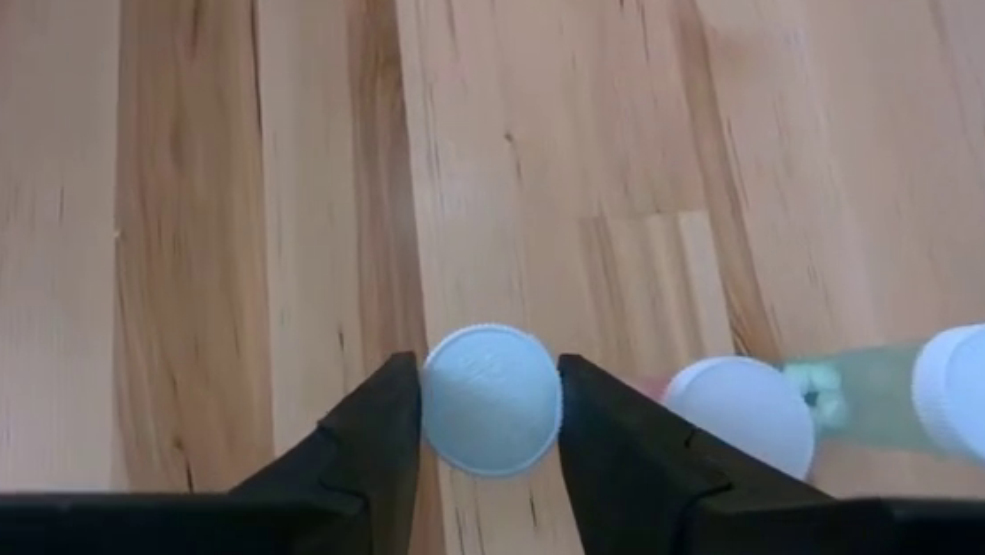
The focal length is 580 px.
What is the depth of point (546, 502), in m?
0.154
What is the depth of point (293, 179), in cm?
17.0
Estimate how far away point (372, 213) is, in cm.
16.8
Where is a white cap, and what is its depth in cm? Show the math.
Pixel: (730, 392)
Edges: (686, 369), (813, 440)
Size in pixels = √((813 − 686)² + (440 − 369)²) = 145 px
Real size ≈ 2.4 cm
Depth = focal length × real size ÷ size in pixels = 580 × 2.4 ÷ 145 = 9.6 cm
